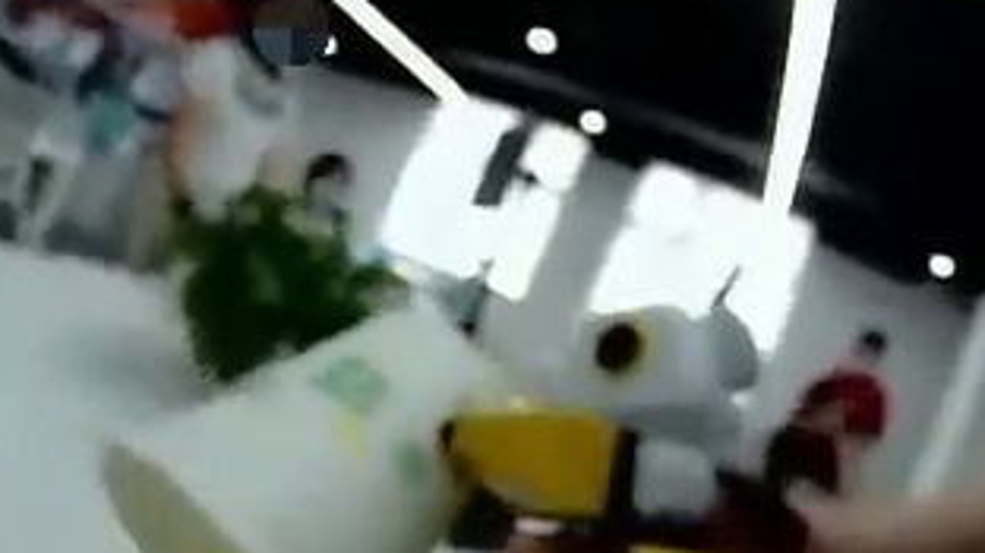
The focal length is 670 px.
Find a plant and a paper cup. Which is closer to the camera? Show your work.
Plant: pixel (276, 285), depth ≈ 80.3 cm
Paper cup: pixel (310, 478), depth ≈ 12.0 cm
Comparison: 12.0 < 80.3
Closer: paper cup
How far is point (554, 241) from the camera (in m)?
5.685
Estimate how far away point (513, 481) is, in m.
0.147
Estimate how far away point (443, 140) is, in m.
6.178
